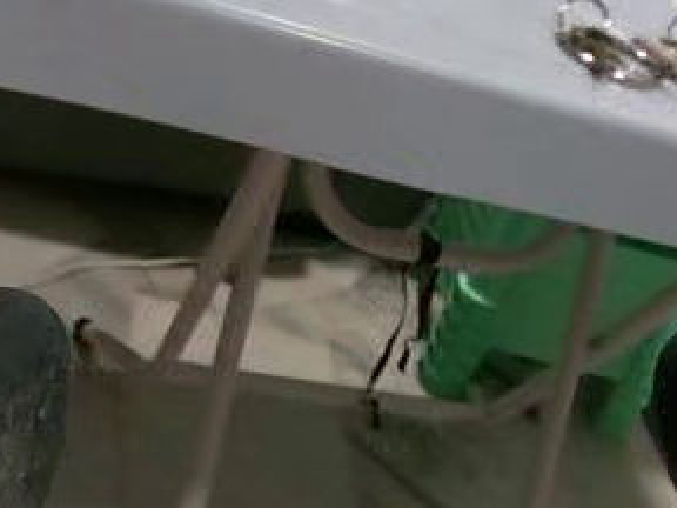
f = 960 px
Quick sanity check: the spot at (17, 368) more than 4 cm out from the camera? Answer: yes
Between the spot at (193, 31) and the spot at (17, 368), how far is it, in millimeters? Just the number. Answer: 208
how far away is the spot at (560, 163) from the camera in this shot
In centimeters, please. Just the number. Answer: 31.3
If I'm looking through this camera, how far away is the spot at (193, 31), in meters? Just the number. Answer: 0.276
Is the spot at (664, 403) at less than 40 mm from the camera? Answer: no
